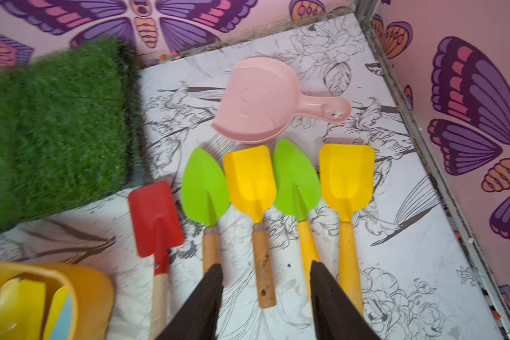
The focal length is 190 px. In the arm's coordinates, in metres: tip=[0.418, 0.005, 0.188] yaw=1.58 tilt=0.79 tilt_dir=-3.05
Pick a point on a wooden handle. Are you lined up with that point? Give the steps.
Wooden handle: pixel (263, 264)
Spot straight below the gripper: (278, 249)
Error right in the picture ~ -0.017 m
Error up in the picture ~ -0.014 m
Picture right, in the arm's axes = (cos(yaw), sin(yaw)) = (cos(1.58), sin(1.58)) = (-0.009, 1.000)
Picture up, in the arm's axes = (-sin(yaw), cos(yaw)) = (-1.000, -0.009)
Move = error right * picture right + error up * picture up = -0.017 * (-0.009, 1.000) + (-0.014) * (-1.000, -0.009) = (0.014, -0.017) m
Goal = tip + move = (0.418, 0.005) + (0.014, -0.017) = (0.432, -0.012) m
Length of the move = sqrt(0.014**2 + (-0.017)**2) = 0.022 m
Lined up (within 0.02 m)? 0.022 >= 0.02, so no
